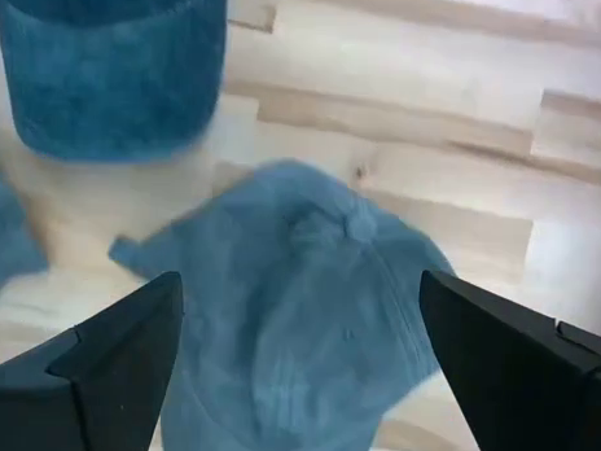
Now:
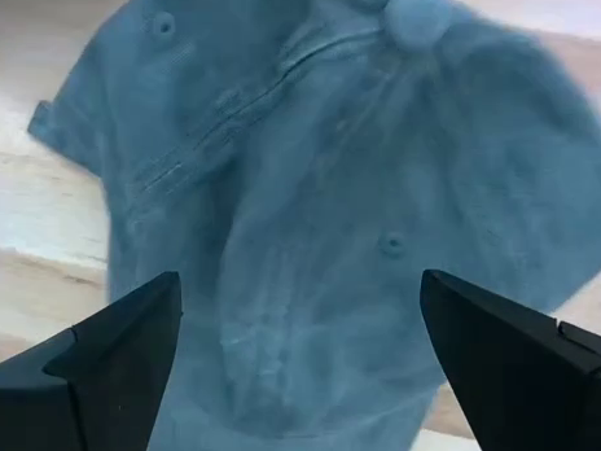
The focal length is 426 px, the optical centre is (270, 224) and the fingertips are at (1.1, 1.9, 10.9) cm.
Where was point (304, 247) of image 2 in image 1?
[302, 338]
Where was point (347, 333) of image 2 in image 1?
[326, 387]
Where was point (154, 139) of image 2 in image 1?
[219, 280]
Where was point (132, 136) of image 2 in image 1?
[205, 278]
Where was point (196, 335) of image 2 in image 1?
[235, 392]
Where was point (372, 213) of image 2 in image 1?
[339, 319]
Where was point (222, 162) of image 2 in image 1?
[254, 289]
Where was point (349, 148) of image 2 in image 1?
[326, 285]
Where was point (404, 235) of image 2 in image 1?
[357, 332]
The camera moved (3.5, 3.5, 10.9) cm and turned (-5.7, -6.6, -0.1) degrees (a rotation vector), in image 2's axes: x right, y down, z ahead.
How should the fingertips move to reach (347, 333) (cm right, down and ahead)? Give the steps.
Same point in image 1: (326, 387)
Lens distortion: small
With the camera's turn undone = (326, 387) rotated by (5.7, 6.6, 0.1) degrees = (374, 343)
Parallax in x = 374 - 347 = 27 px
Pixels from centre = 374 - 270 = 104 px
Depth = (focal length * move right - pixels from centre * move ahead) / parallax = (426 * 3.5 - 104 * 10.9) / 27 = (1491 - 1133.6) / 27 = 357.4 / 27 = 13.2 cm
Right of the camera = (x - centre x) * depth / focal length = (347 - 270) * 13.2 / 426 = 2.4 cm
Down from the camera = (y - centre y) * depth / focal length = (333 - 224) * 13.2 / 426 = 3.4 cm
From the fingertips = (right, down, depth) - fingertips = (2.4, 3.4, 13.2) - (1.1, 1.9, 10.9) = (1.3, 1.5, 2.3) cm
Is that point where the fingertips would close? no
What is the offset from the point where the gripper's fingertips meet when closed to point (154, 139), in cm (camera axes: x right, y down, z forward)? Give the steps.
Same point in image 1: (219, 280)
Lens distortion: small
With the camera's turn undone = (219, 280) rotated by (5.7, 6.6, 0.1) degrees = (269, 237)
Parallax in x = 269 - 154 = 115 px
Pixels from centre = 269 - 270 = -1 px
Depth = (focal length * move right - pixels from centre * move ahead) / parallax = (426 * 3.5 - (-1) * 10.9) / 115 = (1491 - (-10.9)) / 115 = 1501.9 / 115 = 13.1 cm
Right of the camera = (x - centre x) * depth / focal length = (154 - 270) * 13.1 / 426 = -3.6 cm
Down from the camera = (y - centre y) * depth / focal length = (139 - 224) * 13.1 / 426 = -2.6 cm
From the fingertips = (right, down, depth) - fingertips = (-3.6, -2.6, 13.1) - (1.1, 1.9, 10.9) = (-4.7, -4.5, 2.2) cm
Is that point where the fingertips would close? no
